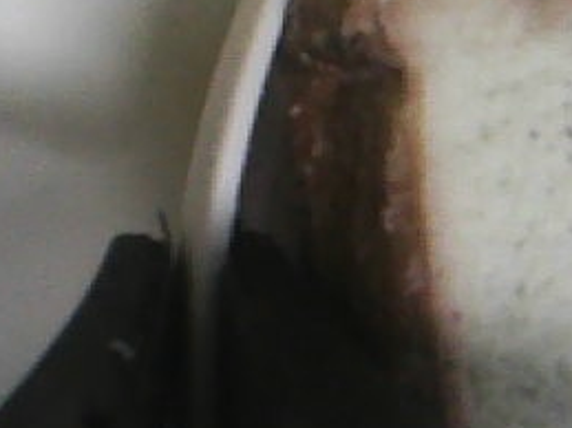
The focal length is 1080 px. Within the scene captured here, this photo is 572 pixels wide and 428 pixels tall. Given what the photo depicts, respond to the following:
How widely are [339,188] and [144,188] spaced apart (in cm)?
4.5

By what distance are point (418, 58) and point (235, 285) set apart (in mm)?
32

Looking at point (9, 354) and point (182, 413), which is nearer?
point (182, 413)

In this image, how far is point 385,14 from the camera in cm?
11.6

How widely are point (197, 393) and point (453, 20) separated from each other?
0.048 metres

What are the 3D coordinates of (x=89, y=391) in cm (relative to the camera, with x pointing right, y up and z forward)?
(-1.6, -1.4, 8.8)

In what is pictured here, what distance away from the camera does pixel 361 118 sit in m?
0.122

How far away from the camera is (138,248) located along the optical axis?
117 mm

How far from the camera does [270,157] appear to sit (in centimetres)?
13.8

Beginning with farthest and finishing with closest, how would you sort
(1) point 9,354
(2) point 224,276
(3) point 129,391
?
1. (1) point 9,354
2. (2) point 224,276
3. (3) point 129,391

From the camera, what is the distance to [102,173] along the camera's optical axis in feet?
0.515

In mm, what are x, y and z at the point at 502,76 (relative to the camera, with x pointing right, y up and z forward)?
(24, 15, 121)

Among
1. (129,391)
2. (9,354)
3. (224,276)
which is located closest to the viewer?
(129,391)

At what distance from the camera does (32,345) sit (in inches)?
5.92

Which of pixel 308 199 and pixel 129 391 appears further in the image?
pixel 308 199

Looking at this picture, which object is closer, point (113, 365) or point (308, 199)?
point (113, 365)

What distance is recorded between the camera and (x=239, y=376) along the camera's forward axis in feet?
0.328

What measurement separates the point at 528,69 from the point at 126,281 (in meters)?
0.051

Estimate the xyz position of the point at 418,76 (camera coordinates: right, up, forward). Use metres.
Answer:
(0.014, 0.015, 0.117)

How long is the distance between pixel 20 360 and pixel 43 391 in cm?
6.4

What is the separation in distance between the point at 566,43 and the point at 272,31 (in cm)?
3.4

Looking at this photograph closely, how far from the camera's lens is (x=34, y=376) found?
0.090 metres

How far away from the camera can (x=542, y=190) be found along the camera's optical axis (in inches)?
4.90
